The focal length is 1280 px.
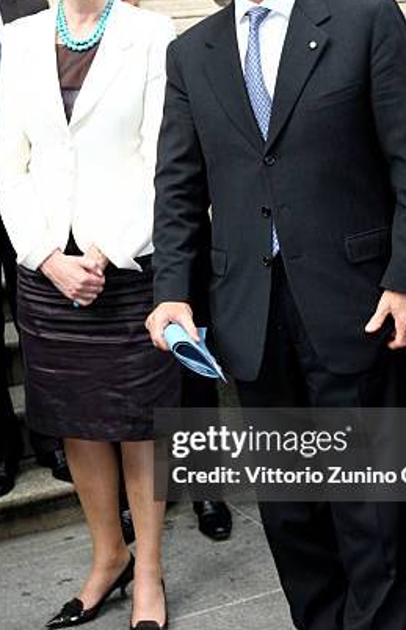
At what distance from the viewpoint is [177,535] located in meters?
4.91

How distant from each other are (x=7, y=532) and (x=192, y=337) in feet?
6.67

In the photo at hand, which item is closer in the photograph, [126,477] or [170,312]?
[170,312]

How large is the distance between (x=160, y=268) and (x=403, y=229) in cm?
66

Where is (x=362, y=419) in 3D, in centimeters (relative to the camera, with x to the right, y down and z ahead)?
(41, 27, 327)

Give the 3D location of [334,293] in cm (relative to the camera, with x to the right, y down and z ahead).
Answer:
(33, -5, 319)

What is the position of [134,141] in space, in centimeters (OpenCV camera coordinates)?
(-21, -53, 391)

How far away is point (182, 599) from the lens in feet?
14.1

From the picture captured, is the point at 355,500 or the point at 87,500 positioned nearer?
the point at 355,500

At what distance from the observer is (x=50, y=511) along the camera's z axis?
16.4 feet

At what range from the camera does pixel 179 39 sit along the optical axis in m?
3.41

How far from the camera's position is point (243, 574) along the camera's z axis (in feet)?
14.6

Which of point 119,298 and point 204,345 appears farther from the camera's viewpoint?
point 119,298

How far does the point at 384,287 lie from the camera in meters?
3.12

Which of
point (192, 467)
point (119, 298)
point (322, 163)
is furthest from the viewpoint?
point (192, 467)

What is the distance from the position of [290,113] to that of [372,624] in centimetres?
132

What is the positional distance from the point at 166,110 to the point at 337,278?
656 mm

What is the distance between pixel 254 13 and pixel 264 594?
1.99 m

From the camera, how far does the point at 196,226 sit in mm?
3370

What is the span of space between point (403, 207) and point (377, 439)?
607mm

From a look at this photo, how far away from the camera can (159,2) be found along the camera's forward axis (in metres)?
6.37

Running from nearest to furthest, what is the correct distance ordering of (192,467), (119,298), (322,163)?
(322,163) < (119,298) < (192,467)

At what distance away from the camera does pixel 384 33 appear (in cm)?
306
